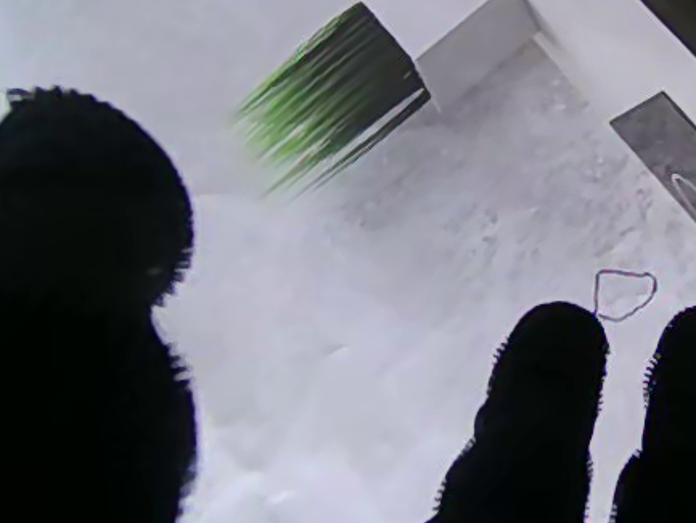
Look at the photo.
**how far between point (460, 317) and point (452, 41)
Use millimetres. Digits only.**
165

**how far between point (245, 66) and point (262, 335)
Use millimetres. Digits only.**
179

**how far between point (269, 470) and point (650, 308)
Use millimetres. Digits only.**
237

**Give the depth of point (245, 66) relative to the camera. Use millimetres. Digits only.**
606

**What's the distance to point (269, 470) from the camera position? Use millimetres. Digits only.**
535

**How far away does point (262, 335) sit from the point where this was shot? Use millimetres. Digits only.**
558

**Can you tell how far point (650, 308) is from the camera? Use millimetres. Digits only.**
429

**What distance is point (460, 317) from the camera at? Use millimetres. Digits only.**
488

